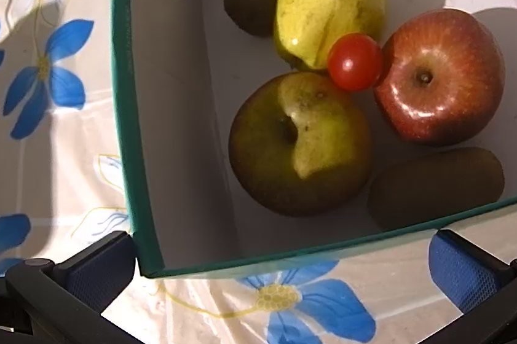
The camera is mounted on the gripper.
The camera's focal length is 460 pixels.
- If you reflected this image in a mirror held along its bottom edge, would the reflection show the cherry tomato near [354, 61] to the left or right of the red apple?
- Left.
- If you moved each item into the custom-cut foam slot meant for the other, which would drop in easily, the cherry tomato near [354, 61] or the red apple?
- The cherry tomato.
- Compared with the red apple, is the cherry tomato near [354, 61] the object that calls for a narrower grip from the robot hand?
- Yes.
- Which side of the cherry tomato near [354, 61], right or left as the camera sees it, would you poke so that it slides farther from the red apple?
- Right.
